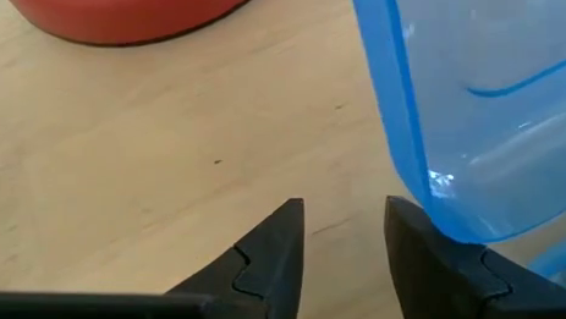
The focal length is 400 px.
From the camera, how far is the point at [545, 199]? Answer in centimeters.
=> Approximately 11.9 cm.
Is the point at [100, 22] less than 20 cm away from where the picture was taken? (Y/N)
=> Y.
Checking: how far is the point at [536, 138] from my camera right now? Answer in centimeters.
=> Approximately 12.7 cm.
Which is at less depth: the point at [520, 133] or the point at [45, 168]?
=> The point at [520, 133].
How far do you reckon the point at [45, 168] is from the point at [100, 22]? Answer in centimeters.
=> Approximately 5.9 cm.
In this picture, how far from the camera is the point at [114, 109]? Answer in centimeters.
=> Approximately 15.5 cm.
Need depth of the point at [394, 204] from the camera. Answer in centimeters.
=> Approximately 9.7 cm.
